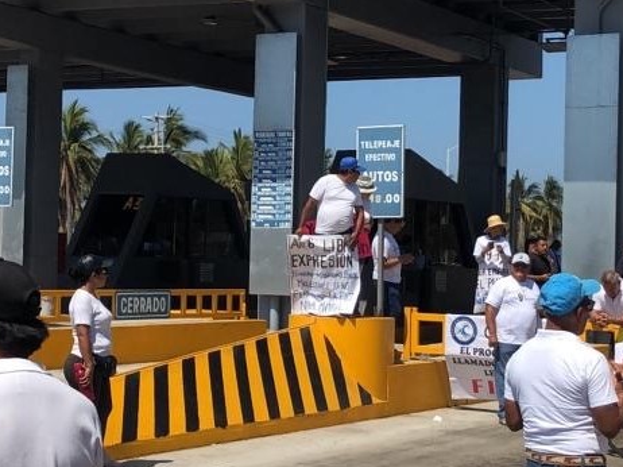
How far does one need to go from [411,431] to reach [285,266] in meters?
7.22

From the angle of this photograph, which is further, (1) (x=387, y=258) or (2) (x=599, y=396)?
(1) (x=387, y=258)

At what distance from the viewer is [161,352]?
71.5ft

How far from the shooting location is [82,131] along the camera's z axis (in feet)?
215

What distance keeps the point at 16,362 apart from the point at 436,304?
22646mm

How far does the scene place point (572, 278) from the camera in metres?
5.94

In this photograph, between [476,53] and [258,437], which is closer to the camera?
[258,437]

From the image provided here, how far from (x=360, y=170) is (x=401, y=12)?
10874 mm

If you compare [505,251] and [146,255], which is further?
[146,255]

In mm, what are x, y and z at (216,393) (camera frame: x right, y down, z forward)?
(-925, 1556, 13253)

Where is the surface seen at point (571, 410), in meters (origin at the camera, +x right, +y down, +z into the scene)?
(1.08, 0.74, 5.77)

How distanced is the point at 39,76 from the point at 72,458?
2439 cm

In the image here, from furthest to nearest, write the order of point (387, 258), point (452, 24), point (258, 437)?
1. point (452, 24)
2. point (387, 258)
3. point (258, 437)

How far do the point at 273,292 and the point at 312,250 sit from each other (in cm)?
578

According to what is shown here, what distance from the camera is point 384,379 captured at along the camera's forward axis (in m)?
15.3

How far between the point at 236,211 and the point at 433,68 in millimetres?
6833

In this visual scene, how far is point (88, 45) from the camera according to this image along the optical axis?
28.6 m

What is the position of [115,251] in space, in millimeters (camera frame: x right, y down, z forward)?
(-4185, 388, 28952)

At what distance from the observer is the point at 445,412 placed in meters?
16.0

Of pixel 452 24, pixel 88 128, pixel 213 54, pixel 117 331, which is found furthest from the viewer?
pixel 88 128

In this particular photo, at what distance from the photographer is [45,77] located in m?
27.1

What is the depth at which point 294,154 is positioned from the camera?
71.3 ft

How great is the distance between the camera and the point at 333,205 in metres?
15.5
